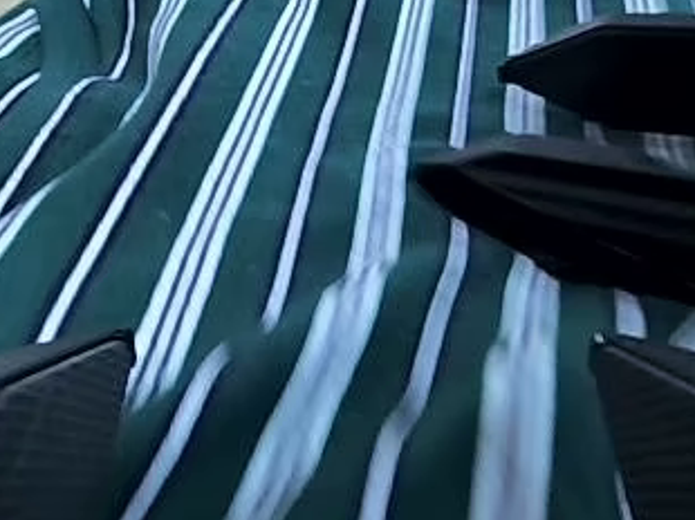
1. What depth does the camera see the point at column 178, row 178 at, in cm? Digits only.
16.1
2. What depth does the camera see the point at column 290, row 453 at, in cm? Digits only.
11.0
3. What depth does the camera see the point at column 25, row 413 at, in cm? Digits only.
7.0
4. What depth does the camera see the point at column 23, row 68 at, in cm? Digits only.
19.3
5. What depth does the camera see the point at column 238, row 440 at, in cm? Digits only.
11.2
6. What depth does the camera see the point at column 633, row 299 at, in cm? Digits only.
14.4
